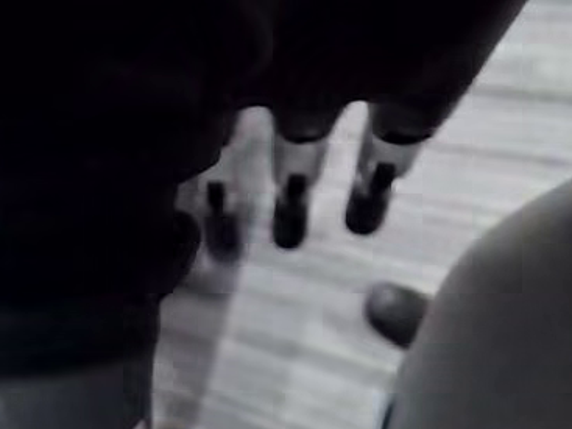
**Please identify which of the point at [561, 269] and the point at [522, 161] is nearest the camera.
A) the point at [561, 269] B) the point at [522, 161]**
A

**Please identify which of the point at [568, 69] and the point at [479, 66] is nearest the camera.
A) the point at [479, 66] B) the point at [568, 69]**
A

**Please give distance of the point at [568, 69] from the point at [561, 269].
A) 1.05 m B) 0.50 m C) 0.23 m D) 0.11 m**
B

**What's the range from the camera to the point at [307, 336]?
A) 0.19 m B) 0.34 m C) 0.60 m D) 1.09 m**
C

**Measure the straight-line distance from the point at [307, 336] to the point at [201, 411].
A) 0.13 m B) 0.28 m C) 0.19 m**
C

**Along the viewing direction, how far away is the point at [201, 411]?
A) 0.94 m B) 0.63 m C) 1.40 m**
B

